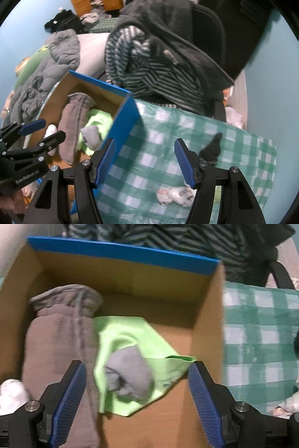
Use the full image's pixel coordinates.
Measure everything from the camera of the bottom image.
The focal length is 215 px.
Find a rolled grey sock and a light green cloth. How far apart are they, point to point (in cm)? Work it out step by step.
Rolled grey sock: pixel (134, 374), depth ≈ 22.7 cm
Light green cloth: pixel (124, 339), depth ≈ 27.9 cm
Difference in the image plane ≈ 3.5 cm
Depth difference = 27.9 − 22.7 = 5.2 cm
Total distance = √(difference in the image plane² + depth difference²) = √(3.5² + 5.2²) = 6.3 cm
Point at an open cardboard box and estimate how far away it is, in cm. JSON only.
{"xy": [203, 325], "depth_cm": 23.7}
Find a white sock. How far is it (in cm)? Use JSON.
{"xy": [12, 393], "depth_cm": 19.3}
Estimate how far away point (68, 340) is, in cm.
23.5
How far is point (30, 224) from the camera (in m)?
0.816
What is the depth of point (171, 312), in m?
0.298
